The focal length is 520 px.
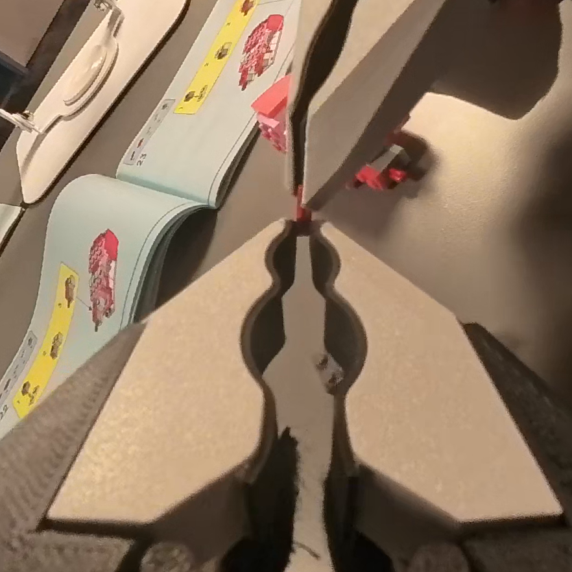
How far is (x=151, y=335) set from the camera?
0.310 ft

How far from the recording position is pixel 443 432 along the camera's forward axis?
7.5 centimetres

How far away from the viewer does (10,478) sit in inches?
2.78

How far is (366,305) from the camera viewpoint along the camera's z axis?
0.10m

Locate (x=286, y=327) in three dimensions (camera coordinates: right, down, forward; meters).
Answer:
(0.001, 0.017, 0.212)

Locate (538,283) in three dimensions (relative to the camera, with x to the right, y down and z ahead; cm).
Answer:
(7.6, -0.1, 15.4)

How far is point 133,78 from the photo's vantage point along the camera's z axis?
0.43 metres

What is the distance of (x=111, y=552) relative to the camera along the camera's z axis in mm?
62

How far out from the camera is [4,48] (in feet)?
11.75

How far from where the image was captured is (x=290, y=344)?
0.21m

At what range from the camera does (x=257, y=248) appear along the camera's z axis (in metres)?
0.12

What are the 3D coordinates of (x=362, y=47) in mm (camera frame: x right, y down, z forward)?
(17, -53, 114)
